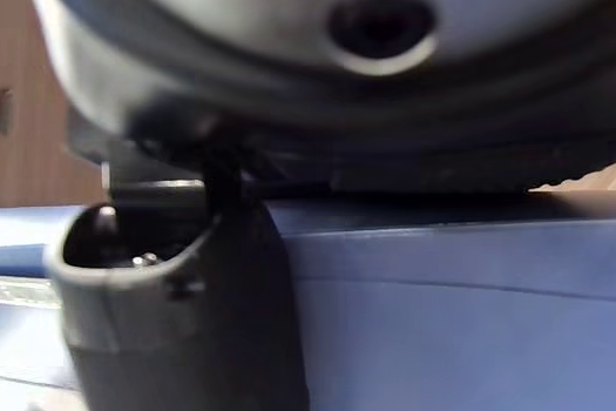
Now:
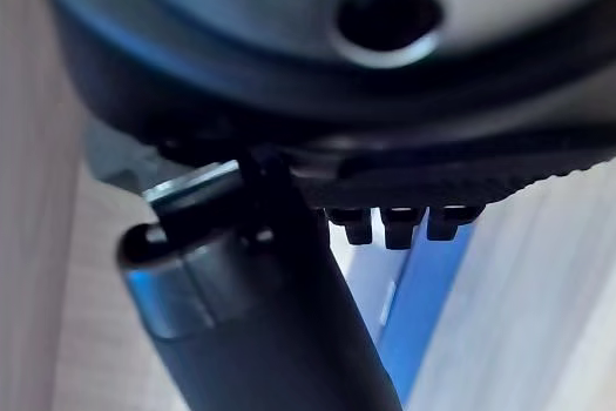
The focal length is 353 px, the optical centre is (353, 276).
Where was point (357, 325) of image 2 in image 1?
on the gripper
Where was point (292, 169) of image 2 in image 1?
on the gripper
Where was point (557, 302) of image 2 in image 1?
out of view
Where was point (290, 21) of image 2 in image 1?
on the gripper
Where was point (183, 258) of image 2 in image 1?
on the gripper
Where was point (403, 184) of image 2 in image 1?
on the gripper
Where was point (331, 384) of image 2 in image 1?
on the gripper
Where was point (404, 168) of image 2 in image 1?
on the gripper
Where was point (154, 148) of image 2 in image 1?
on the gripper
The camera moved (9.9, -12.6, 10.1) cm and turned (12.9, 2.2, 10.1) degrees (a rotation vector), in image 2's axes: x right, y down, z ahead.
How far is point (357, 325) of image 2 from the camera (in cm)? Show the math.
Match in image 1: it moves with the camera, so can't triangulate
Depth by eye ≈ 6.7 cm
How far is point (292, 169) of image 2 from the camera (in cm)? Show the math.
Match in image 1: it moves with the camera, so can't triangulate
Depth by eye ≈ 5.7 cm
